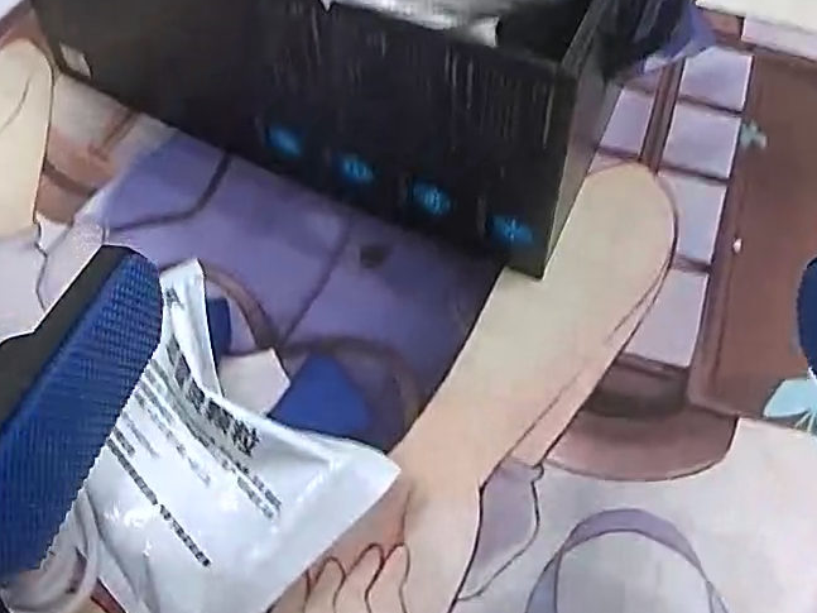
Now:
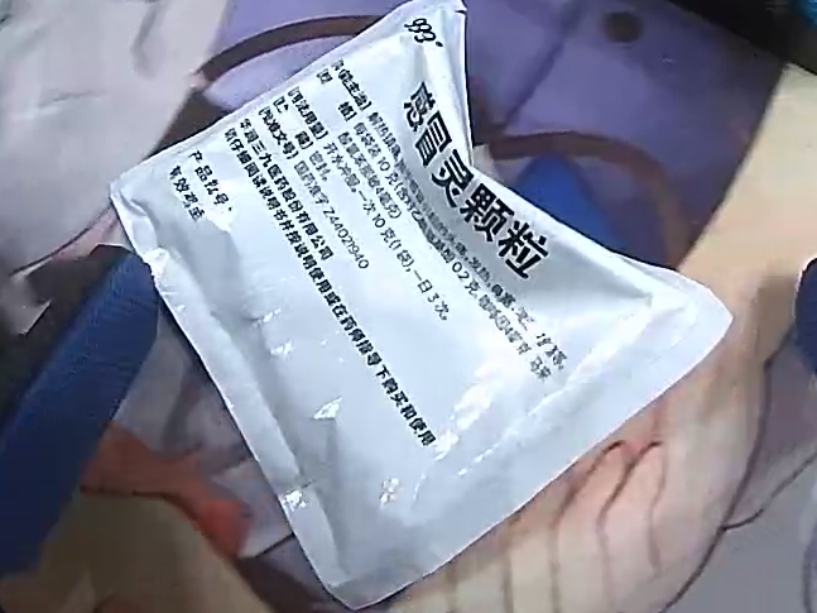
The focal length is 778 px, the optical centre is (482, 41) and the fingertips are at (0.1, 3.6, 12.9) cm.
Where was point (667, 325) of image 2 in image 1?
[344, 480]
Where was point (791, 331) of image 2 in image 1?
[498, 465]
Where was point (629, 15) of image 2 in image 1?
[380, 246]
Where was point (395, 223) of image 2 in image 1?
[172, 426]
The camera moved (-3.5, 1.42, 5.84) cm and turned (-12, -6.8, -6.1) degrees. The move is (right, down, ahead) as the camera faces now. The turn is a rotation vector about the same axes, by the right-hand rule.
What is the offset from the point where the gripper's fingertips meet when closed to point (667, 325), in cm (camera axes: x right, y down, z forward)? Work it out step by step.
Same point in image 1: (344, 480)
Lens distortion: too large to triangulate
Depth ≈ 10.3 cm
Right of the camera ≈ 2.6 cm
Down from the camera ≈ 4.0 cm
From the fingertips = (right, down, depth) − fingertips = (2.6, 4.0, 10.3) − (0.1, 3.6, 12.9) = (2.5, 0.4, -2.6) cm
Is that point where the fingertips would close? maybe
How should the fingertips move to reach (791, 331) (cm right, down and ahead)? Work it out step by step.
Same point in image 1: (498, 465)
Lens distortion: too large to triangulate
Depth ≈ 11.3 cm
Right of the camera ≈ 5.0 cm
Down from the camera ≈ 4.7 cm
From the fingertips = (right, down, depth) − fingertips = (5.0, 4.7, 11.3) − (0.1, 3.6, 12.9) = (4.9, 1.1, -1.6) cm
Is that point where the fingertips would close? maybe
